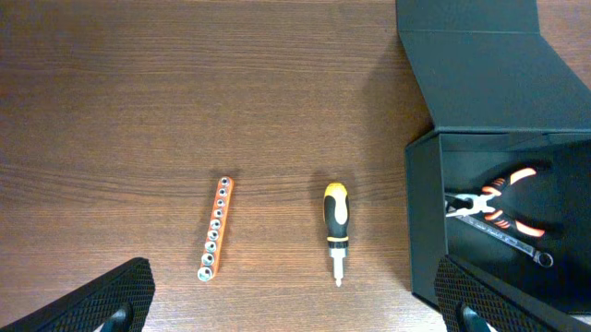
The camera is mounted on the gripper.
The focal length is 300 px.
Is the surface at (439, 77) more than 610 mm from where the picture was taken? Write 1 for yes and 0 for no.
0

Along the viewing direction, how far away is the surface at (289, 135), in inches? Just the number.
15.2

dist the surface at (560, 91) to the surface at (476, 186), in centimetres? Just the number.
14.1

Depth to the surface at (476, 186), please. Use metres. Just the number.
0.380

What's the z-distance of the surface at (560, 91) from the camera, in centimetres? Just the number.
34.5

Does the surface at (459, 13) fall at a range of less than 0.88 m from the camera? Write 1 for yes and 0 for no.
1

